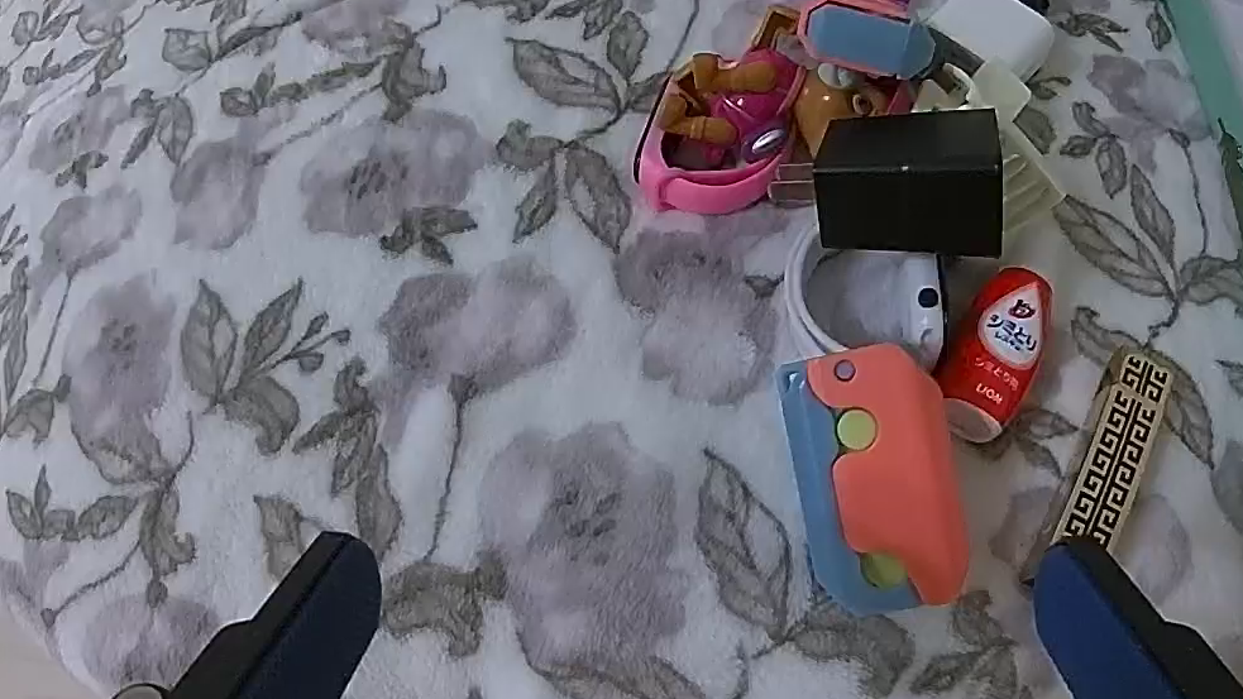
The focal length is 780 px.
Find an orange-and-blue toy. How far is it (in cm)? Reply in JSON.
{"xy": [878, 482], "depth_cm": 18.6}
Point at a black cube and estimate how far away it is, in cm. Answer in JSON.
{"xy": [909, 185], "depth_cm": 19.3}
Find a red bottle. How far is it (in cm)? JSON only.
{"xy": [998, 355], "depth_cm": 21.0}
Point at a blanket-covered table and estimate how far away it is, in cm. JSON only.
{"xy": [201, 210], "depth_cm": 26.5}
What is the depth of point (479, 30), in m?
0.298
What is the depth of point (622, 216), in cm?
25.5
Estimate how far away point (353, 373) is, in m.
0.233
